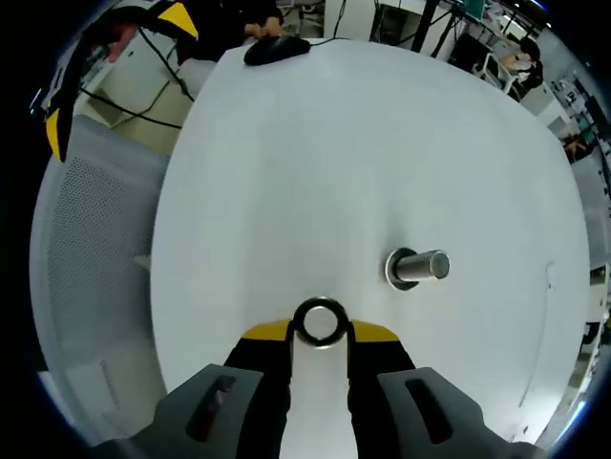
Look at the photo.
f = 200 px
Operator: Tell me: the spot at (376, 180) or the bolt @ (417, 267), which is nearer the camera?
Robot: The bolt @ (417, 267)
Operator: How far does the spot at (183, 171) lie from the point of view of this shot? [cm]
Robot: 18.9 cm
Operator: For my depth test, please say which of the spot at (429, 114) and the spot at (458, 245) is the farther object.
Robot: The spot at (429, 114)
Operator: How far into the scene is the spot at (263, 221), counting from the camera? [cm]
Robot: 17.5 cm
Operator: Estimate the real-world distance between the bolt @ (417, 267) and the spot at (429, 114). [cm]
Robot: 22.1 cm
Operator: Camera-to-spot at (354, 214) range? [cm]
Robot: 17.6 cm
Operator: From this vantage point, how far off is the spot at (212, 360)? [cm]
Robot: 14.8 cm
